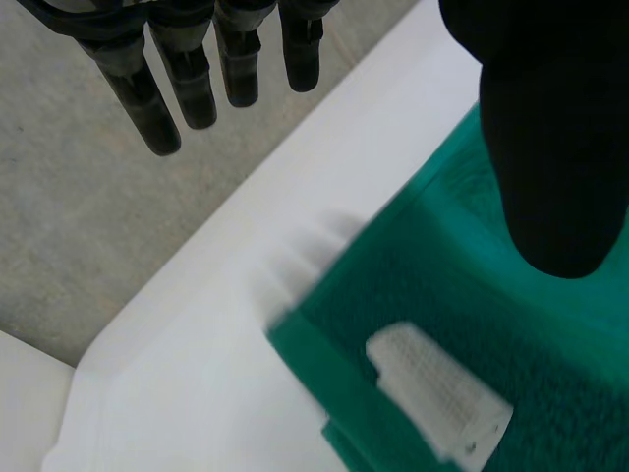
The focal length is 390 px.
- I'd like the distance from the camera to the spot at (189, 295).
- About 39.3 centimeters from the camera.
- Estimate the distance that separates the spot at (189, 295) and the spot at (311, 139).
- I get 23.2 centimeters.
- For this image, is the camera closer to the spot at (257, 375) or not, when compared with the spot at (311, 139)?
- yes
- Now determine: the spot at (349, 139) or the spot at (199, 189), which is farther from the camera?
- My answer is the spot at (199, 189).
- Depth to the spot at (22, 274), please.
- That's 45.7 centimeters.
